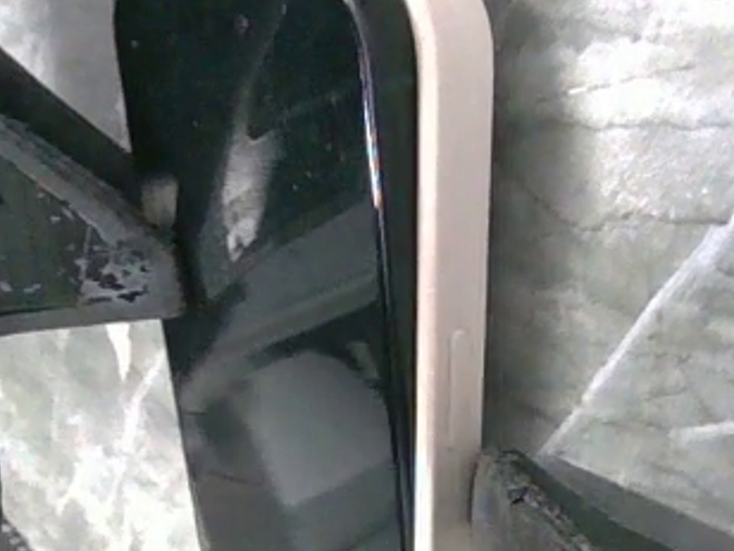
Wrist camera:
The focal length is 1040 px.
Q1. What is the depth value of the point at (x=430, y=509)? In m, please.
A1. 0.141 m

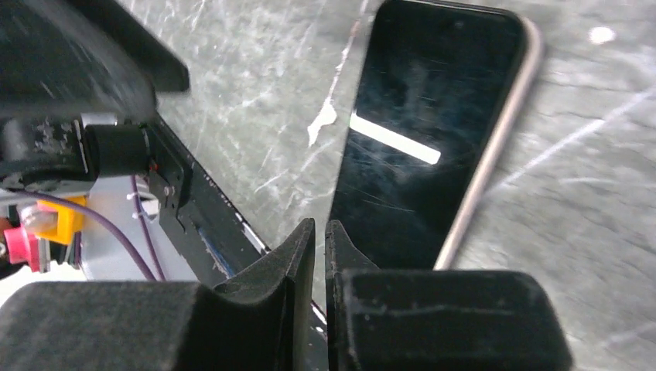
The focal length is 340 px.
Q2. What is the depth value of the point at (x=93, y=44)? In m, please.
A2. 0.099 m

